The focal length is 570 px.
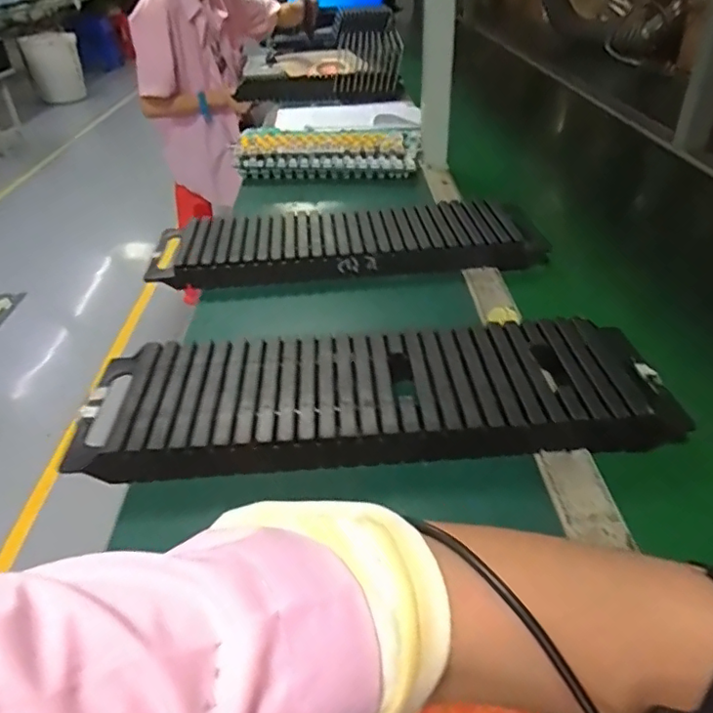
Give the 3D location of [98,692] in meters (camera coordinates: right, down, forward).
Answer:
(-0.057, 0.074, 0.125)

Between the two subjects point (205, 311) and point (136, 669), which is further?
point (205, 311)

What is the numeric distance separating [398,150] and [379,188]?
0.209 feet

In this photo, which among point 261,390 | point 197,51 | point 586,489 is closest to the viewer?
point 586,489

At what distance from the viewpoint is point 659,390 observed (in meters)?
0.454

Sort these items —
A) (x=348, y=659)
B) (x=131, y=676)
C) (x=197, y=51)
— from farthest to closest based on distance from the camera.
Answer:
(x=197, y=51)
(x=348, y=659)
(x=131, y=676)

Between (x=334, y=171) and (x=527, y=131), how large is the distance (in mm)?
1567

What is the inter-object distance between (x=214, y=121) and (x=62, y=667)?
1.650 meters

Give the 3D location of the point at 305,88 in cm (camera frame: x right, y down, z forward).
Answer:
(-11.8, -61.6, 130.7)

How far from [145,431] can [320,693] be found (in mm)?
302

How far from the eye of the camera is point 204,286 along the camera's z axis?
24.98 inches

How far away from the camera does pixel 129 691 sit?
0.415 ft

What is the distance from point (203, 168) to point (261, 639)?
5.762ft

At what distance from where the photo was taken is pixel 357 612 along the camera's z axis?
159 millimetres

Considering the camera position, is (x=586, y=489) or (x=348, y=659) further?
(x=586, y=489)

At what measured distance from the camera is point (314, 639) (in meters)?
0.149

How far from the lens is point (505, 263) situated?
0.650 meters

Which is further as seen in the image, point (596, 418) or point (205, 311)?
point (205, 311)

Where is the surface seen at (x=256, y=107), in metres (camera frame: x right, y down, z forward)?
(-0.277, -0.688, 1.573)

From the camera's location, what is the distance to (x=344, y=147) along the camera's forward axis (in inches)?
34.83

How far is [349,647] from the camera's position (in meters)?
0.154

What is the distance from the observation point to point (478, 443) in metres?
0.411
